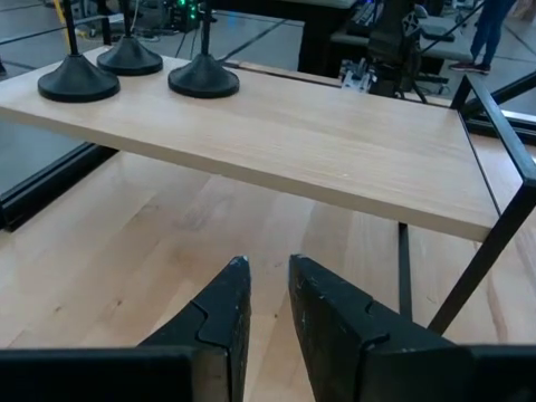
Operator: Should a rope on the matte-black disc-based candle stick holder @ (77, 84) be pulled leftwards to centre it in the frame?
1. yes
2. no
Robot: 2
Operator: In which direction, right or left, would the matte-black disc-based candle stick holder @ (77, 84) travel across the frame if it were taken away from the middle?
1. left
2. right
Robot: 1
Operator: To put the black frame rail @ (514, 216) dead centre, is aiming the camera a bit more to the right the correct fix?
1. no
2. yes
Robot: 2
Operator: Suppose a half-photo thumbnail must include the black frame rail @ (514, 216). Which half, left or right, should it show?
1. left
2. right
Robot: 2
